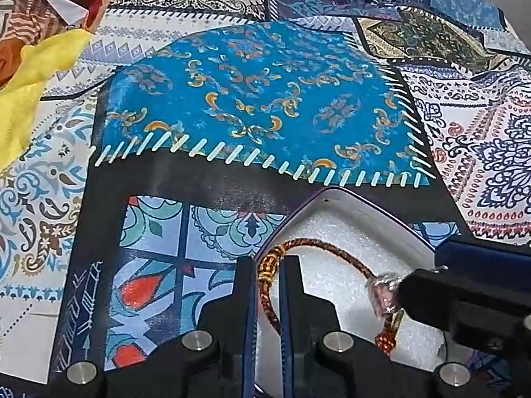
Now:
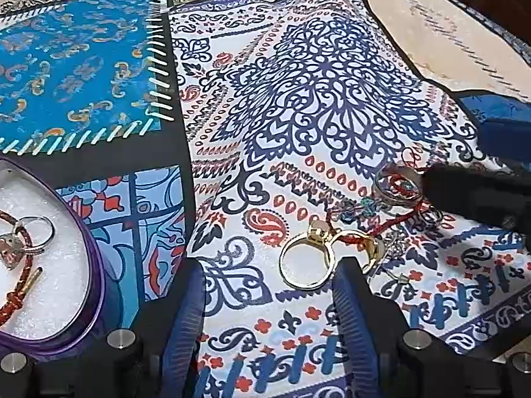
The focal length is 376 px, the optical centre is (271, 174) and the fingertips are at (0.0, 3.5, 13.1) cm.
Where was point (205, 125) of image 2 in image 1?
[465, 190]
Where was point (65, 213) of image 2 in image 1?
[401, 257]
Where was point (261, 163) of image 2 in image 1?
out of view
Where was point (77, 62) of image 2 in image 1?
[332, 95]
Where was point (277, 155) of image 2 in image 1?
out of view
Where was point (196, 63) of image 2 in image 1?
[435, 127]
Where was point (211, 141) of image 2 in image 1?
[478, 205]
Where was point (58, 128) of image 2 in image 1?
[327, 159]
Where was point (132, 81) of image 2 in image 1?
[393, 131]
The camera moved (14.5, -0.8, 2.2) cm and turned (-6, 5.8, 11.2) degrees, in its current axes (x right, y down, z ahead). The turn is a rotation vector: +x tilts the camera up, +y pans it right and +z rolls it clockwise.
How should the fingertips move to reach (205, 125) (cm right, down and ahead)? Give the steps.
Match in image 1: (465, 190)
Lens distortion: too large to triangulate
Depth ≈ 21.8 cm
Right of the camera = (x − centre x) × depth ÷ focal length = (205 − 271) × 21.8 ÷ 376 = -3.8 cm
Down from the camera = (y − centre y) × depth ÷ focal length = (125 − 174) × 21.8 ÷ 376 = -2.8 cm
From the fingertips = (right, down, depth) − fingertips = (-3.8, -2.8, 21.8) − (0.0, 3.5, 13.1) = (-3.8, -6.3, 8.7) cm
Between the fingers? no
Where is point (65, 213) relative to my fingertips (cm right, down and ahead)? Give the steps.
Match in image 1: (401, 257)
Lens distortion: too large to triangulate
Depth ≈ 14.5 cm
Right of the camera ≈ -8.9 cm
Down from the camera ≈ 1.7 cm
From the fingertips = (right, down, depth) − fingertips = (-8.9, 1.7, 14.5) − (0.0, 3.5, 13.1) = (-8.9, -1.8, 1.4) cm
Between the fingers? no
